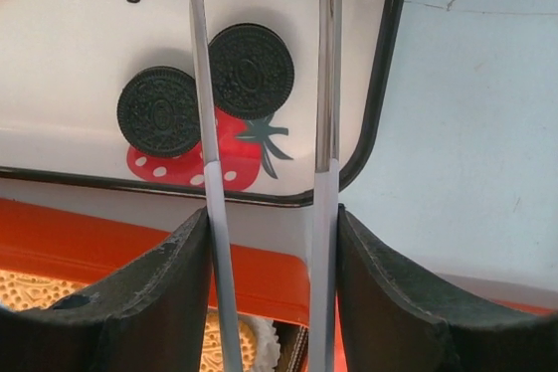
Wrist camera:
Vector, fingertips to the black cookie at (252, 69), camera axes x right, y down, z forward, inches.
(-0.4, -2.6, 2.4)
